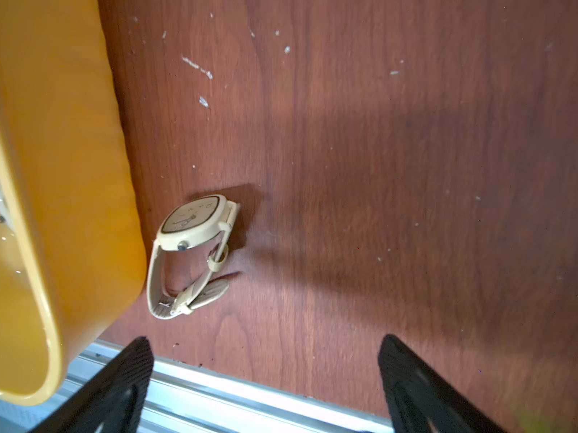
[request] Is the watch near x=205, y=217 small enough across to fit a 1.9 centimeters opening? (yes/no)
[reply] No.
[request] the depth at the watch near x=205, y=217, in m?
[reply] 0.11 meters.
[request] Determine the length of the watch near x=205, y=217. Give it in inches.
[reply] 2 inches.
